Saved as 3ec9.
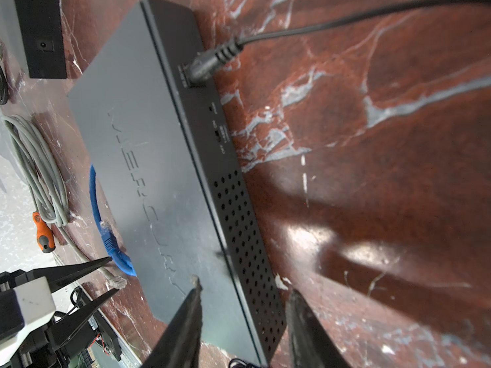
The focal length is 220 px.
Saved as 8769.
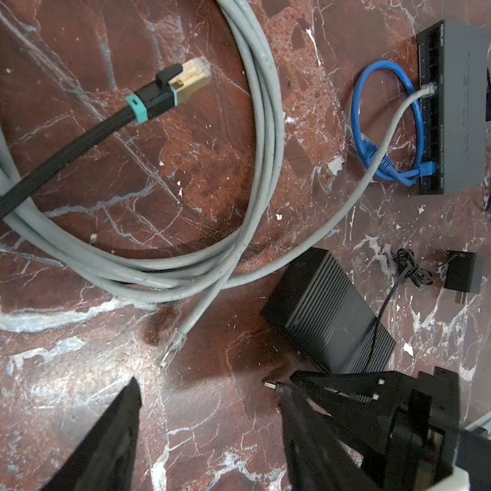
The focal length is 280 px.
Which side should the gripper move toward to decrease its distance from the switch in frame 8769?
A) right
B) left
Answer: A)
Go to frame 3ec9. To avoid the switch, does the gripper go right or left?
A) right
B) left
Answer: A)
